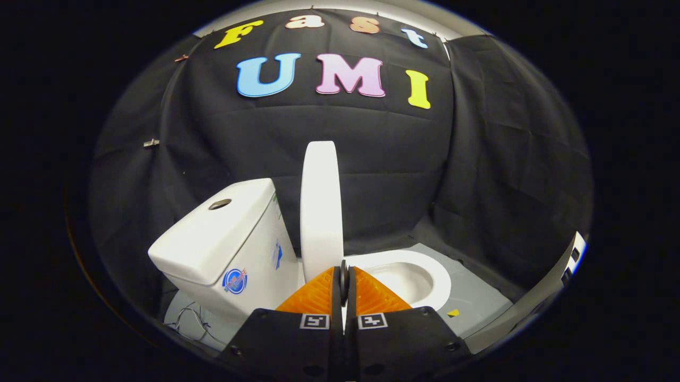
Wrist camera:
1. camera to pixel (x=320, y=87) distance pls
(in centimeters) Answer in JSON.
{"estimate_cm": 66}
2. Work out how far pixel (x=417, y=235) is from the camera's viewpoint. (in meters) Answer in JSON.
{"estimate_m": 1.22}
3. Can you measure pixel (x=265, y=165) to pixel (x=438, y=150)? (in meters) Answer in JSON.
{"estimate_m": 1.01}
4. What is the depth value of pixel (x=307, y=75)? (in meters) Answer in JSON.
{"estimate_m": 0.62}
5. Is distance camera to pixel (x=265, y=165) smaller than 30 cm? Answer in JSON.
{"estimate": false}
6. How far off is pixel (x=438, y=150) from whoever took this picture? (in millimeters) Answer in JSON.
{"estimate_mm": 961}
